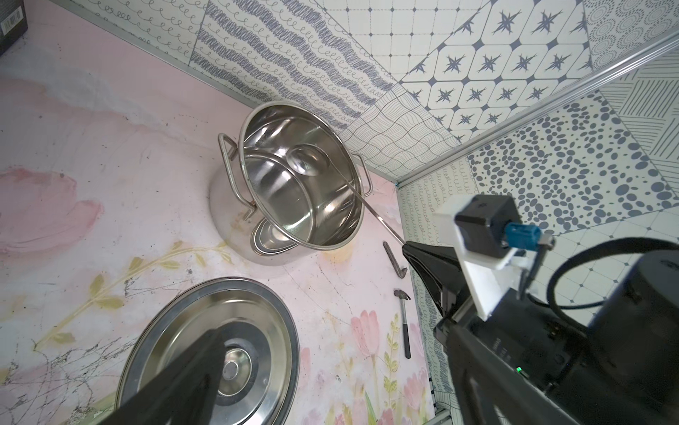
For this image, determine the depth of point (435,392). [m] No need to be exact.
0.75m
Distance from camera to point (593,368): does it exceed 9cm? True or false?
True
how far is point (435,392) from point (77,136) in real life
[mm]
1030mm
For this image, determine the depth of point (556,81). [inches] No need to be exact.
25in
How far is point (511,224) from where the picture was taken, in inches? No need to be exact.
6in
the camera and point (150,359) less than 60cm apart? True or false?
True
